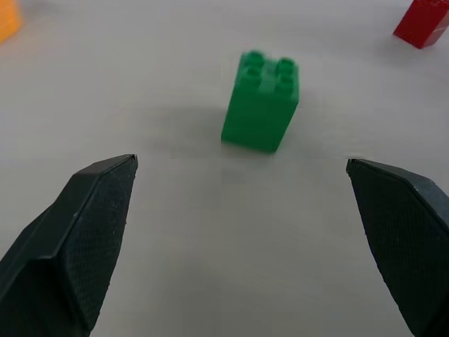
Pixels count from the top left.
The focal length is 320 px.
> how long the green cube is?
5 cm
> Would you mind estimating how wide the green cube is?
3 cm
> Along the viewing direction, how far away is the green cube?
14 cm
